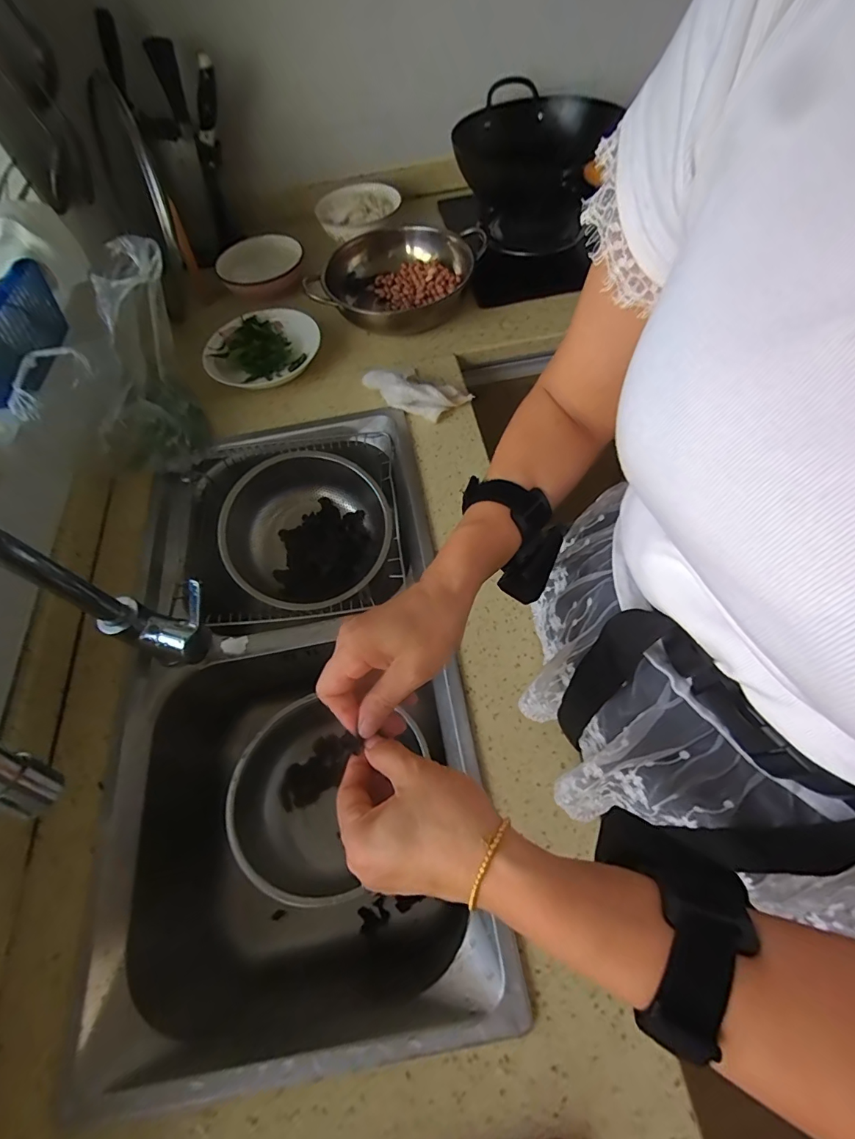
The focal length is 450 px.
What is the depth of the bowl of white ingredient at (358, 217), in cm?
94.3
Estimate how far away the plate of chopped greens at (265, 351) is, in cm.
77.9
